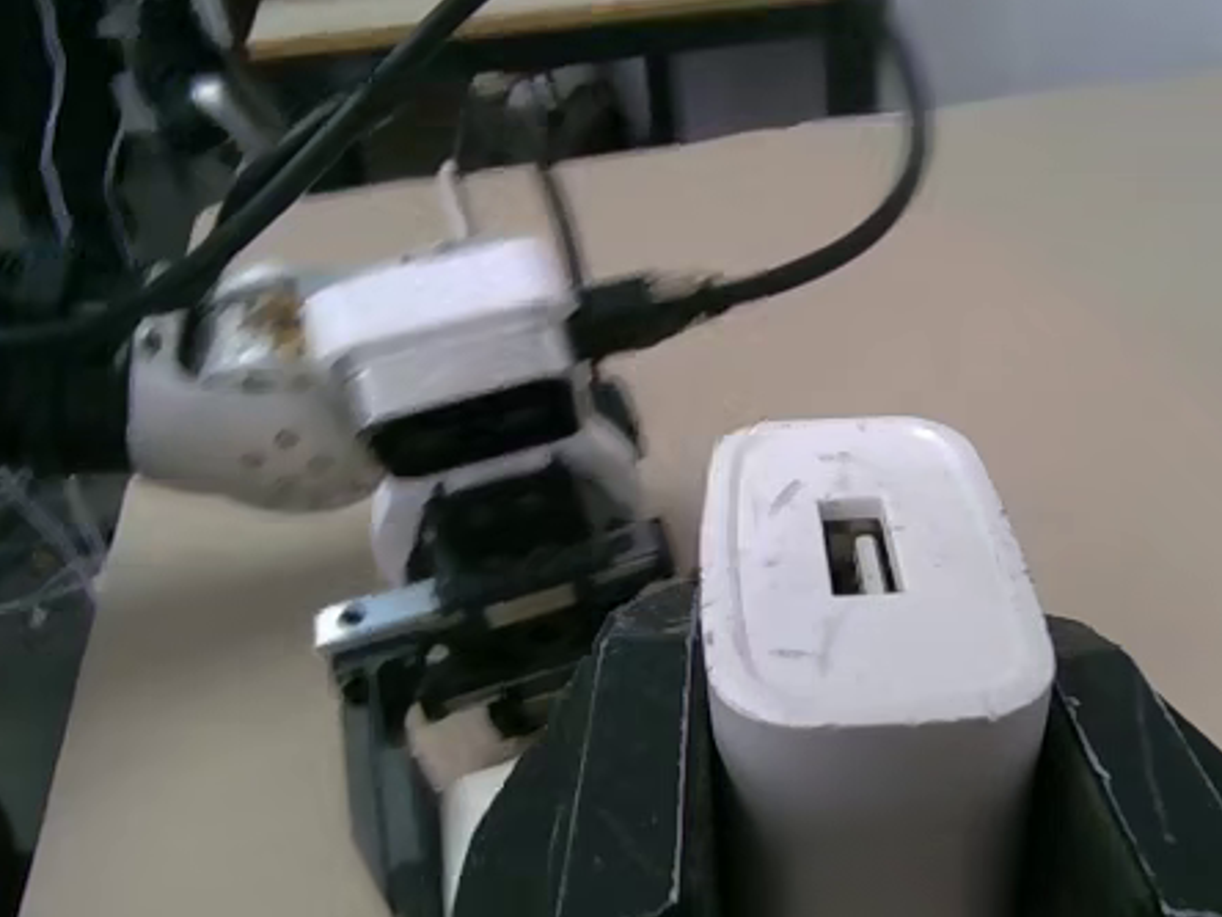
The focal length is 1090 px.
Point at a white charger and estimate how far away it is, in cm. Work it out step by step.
Location: (873, 640)
Opposite edges: (729, 775), (1036, 753)
Size in the image = √((1036 − 729)² + (775 − 753)²) = 308 px
Real size ≈ 2.0 cm
Depth = focal length × real size ÷ size in the image = 1090 × 2.0 ÷ 308 = 7.1 cm
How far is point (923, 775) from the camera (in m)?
0.068
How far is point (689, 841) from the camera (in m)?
0.061
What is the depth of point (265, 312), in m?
0.302
